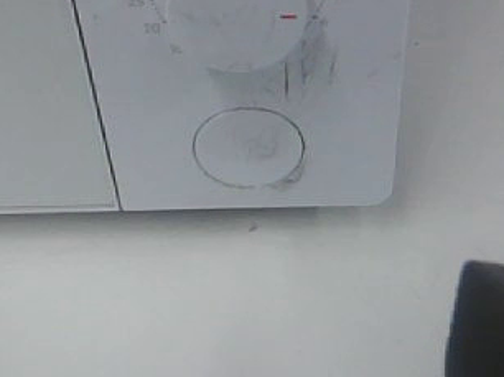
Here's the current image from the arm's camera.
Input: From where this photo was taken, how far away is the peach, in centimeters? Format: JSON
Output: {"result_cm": null}
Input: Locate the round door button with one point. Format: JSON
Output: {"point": [251, 147]}
